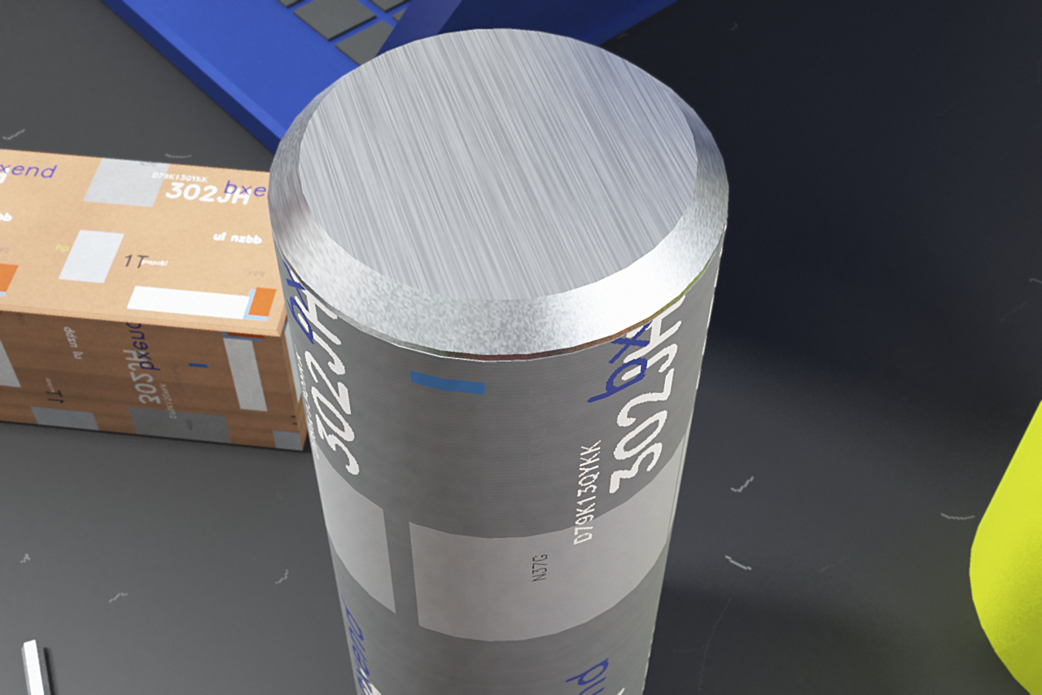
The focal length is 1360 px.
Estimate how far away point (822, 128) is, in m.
0.359
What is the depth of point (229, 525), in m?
0.279
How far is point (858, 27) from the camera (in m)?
0.387
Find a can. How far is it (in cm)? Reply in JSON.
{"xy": [498, 352], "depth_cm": 14.0}
